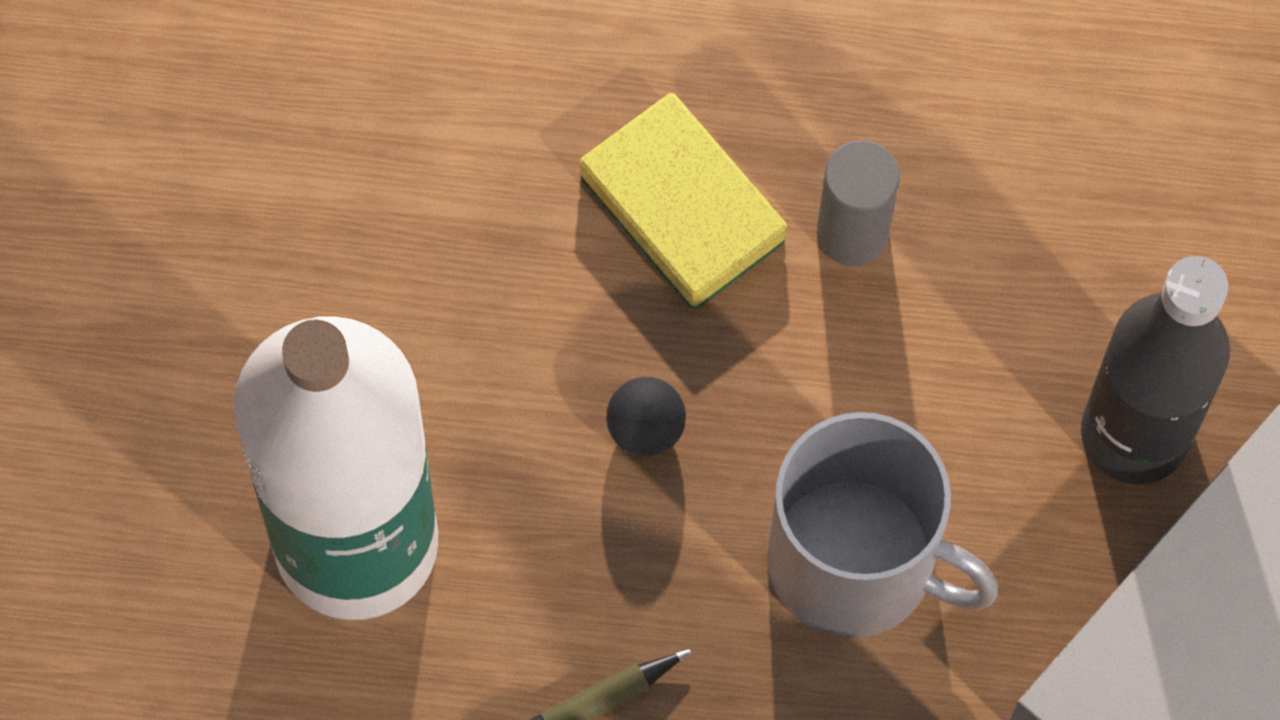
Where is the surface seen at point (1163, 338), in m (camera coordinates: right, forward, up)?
(0.258, 1.932, 0.011)

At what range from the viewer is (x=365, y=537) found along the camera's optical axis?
1.936m

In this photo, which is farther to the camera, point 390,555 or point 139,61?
point 139,61

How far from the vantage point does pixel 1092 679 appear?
6.596ft

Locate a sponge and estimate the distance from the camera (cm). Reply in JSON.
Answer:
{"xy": [683, 201], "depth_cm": 212.4}

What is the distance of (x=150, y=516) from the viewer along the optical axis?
6.861 feet

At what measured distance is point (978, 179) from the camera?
2.158 meters

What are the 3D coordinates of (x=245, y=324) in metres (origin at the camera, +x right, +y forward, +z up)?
(-0.214, 2.127, 0.019)

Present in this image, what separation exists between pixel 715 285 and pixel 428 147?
0.181m

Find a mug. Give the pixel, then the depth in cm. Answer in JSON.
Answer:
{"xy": [865, 524], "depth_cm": 208.9}

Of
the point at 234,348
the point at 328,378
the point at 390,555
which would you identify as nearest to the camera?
the point at 328,378

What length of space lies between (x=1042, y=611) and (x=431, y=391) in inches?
13.72

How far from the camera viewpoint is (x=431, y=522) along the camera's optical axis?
2027 mm

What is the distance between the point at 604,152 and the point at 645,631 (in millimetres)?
265

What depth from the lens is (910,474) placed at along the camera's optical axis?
2044 mm

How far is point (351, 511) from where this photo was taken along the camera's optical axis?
74.38 inches

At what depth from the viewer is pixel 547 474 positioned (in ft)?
6.891

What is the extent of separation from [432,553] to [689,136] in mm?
272

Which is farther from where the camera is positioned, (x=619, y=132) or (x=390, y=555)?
(x=619, y=132)
